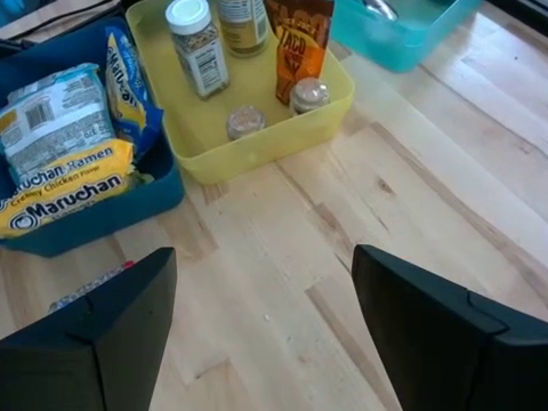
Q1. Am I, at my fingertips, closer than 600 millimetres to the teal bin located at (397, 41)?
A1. Yes

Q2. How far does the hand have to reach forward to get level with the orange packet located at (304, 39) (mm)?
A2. 299

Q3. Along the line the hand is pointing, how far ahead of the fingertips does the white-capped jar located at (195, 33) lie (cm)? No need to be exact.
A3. 31

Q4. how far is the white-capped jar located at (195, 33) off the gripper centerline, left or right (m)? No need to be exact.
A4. 0.05 left

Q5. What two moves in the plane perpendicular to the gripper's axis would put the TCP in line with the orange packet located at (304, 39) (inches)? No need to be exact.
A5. 2 right; 3 up

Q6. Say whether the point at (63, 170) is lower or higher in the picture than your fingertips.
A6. Higher

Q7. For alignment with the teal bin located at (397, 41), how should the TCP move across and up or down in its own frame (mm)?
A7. 159 right; 78 up

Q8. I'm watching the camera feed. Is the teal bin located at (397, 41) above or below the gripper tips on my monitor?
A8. Above

